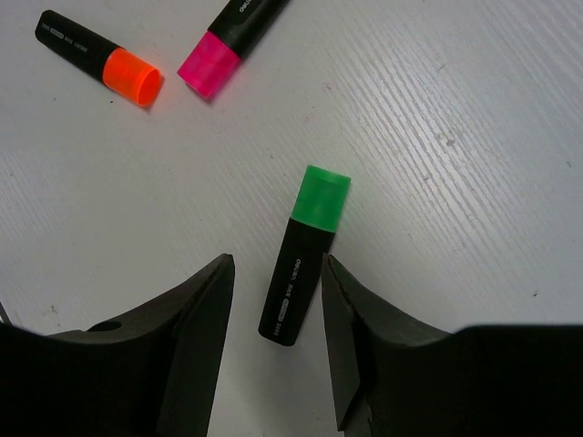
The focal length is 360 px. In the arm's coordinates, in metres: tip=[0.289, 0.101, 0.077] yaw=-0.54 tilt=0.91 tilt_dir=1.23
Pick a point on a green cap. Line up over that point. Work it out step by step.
Green cap: pixel (324, 188)
Spot straight below the gripper: (303, 253)
Gap right in the picture ≈ 0.012 m
Gap up in the picture ≈ 0.036 m
Picture right, in the arm's axes = (cos(yaw), sin(yaw)) = (cos(-0.54), sin(-0.54)) = (0.858, -0.514)
Picture up, in the arm's axes = (-sin(yaw), cos(yaw)) = (0.514, 0.858)
Move = gap right · picture right + gap up · picture up = 0.012 · (0.858, -0.514) + 0.036 · (0.514, 0.858) = (0.029, 0.025) m
Goal = tip + move = (0.289, 0.101) + (0.029, 0.025) = (0.318, 0.126) m
Distance to move = √(0.029² + 0.025²) = 0.038 m
Lined up before moving (within 0.02 m)? 0.038 ≥ 0.02, so no
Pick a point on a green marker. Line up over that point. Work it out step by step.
Green marker: pixel (312, 225)
Spot straight below the gripper: (303, 253)
Gap right in the picture ≈ 0.005 m
Gap up in the picture ≈ 0.016 m
Picture right, in the arm's axes = (cos(yaw), sin(yaw)) = (cos(-0.54), sin(-0.54)) = (0.858, -0.514)
Picture up, in the arm's axes = (-sin(yaw), cos(yaw)) = (0.514, 0.858)
Move = gap right · picture right + gap up · picture up = 0.005 · (0.858, -0.514) + 0.016 · (0.514, 0.858) = (0.013, 0.011) m
Goal = tip + move = (0.289, 0.101) + (0.013, 0.011) = (0.302, 0.112) m
Distance to move = √(0.013² + 0.011²) = 0.017 m
Lined up before moving (within 0.02 m)? 0.017 < 0.02, so yes
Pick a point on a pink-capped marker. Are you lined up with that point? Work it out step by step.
Pink-capped marker: pixel (240, 26)
Spot straight below the gripper: (303, 253)
Gap right in the picture ≈ -0.038 m
Gap up in the picture ≈ 0.133 m
Picture right, in the arm's axes = (cos(yaw), sin(yaw)) = (cos(-0.54), sin(-0.54)) = (0.858, -0.514)
Picture up, in the arm's axes = (-sin(yaw), cos(yaw)) = (0.514, 0.858)
Move = gap right · picture right + gap up · picture up = -0.038 · (0.858, -0.514) + 0.133 · (0.514, 0.858) = (0.036, 0.134) m
Goal = tip + move = (0.289, 0.101) + (0.036, 0.134) = (0.325, 0.235) m
Distance to move = √(0.036² + 0.134²) = 0.139 m
Lined up (within 0.02 m)? 0.139 ≥ 0.02, so no
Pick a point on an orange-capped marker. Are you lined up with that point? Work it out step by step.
Orange-capped marker: pixel (107, 63)
Spot straight below the gripper: (303, 253)
Gap right in the picture ≈ -0.129 m
Gap up in the picture ≈ 0.121 m
Picture right, in the arm's axes = (cos(yaw), sin(yaw)) = (cos(-0.54), sin(-0.54)) = (0.858, -0.514)
Picture up, in the arm's axes = (-sin(yaw), cos(yaw)) = (0.514, 0.858)
Move = gap right · picture right + gap up · picture up = -0.129 · (0.858, -0.514) + 0.121 · (0.514, 0.858) = (-0.048, 0.170) m
Goal = tip + move = (0.289, 0.101) + (-0.048, 0.170) = (0.241, 0.271) m
Distance to move = √((-0.048)² + 0.170²) = 0.177 m
Lined up (within 0.02 m)? 0.177 ≥ 0.02, so no
